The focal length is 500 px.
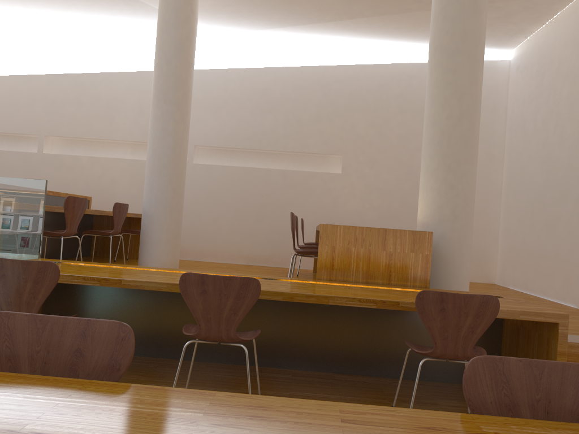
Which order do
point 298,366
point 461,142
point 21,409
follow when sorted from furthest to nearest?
point 461,142 → point 298,366 → point 21,409

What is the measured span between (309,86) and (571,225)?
3.82 m

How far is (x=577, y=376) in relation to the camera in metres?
1.07

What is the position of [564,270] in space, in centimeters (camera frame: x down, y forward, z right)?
(54, 509, 279)

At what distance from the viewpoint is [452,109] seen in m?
3.81

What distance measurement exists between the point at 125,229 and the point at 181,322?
3613 millimetres

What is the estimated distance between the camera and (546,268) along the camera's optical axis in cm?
548

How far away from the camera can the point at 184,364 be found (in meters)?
3.26

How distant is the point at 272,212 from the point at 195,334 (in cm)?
474

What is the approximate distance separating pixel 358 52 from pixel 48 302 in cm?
548

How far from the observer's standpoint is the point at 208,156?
24.2ft

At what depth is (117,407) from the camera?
876 mm

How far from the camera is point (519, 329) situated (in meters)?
3.02

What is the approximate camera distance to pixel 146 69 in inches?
289

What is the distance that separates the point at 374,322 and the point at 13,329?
8.21ft

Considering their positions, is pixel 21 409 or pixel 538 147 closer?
pixel 21 409

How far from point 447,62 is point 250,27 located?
369cm

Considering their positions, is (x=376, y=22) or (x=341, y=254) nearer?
(x=341, y=254)

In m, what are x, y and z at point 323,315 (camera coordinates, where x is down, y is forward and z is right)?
(0.65, 3.33, 0.23)

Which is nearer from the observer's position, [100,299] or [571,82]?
[100,299]

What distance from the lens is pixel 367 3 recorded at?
5765 millimetres

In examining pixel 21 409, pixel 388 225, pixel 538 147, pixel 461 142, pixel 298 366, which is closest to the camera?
pixel 21 409

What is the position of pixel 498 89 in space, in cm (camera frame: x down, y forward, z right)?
(-178, 698, 291)
